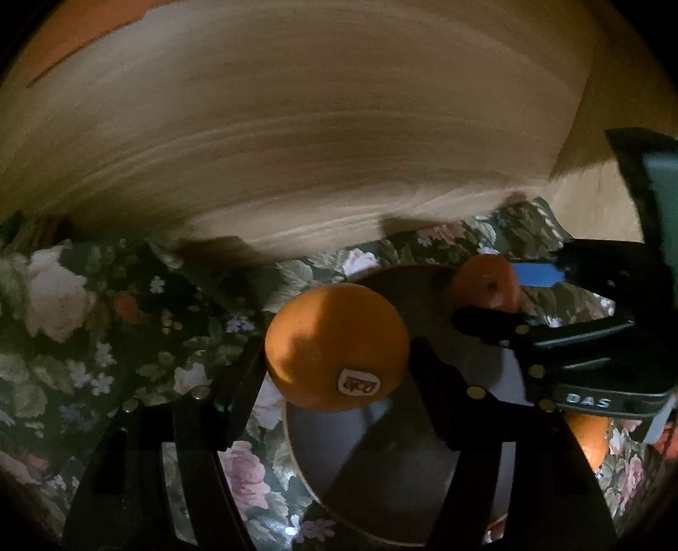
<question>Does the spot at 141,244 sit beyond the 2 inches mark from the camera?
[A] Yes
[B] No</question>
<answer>[A]</answer>
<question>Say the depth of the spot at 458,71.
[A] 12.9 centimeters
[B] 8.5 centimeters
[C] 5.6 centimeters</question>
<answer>[A]</answer>
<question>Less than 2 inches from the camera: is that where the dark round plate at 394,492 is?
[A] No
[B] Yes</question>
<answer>[A]</answer>
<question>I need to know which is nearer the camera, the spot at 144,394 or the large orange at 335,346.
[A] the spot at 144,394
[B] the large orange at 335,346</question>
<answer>[B]</answer>
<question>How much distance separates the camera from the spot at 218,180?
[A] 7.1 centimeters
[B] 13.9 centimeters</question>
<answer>[B]</answer>
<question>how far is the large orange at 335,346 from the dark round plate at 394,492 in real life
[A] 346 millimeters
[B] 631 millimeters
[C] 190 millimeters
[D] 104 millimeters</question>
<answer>[D]</answer>
